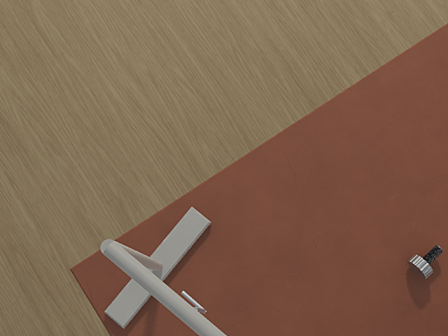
- range point (199,318) to the bolt located at (424,262): 39.7 centimeters
- range point (122,251) to point (178,234): 32.4 centimeters
- range point (137,306) to point (191,287): 6.7 centimeters
- range point (338,66) to point (106,312): 93.6 centimeters
- proximity winner point (199,318) vs the bolt located at (424,262): point (199,318)
- depth of point (191,287): 71.6 centimeters
- viewer distance to point (178,234): 71.6 centimeters
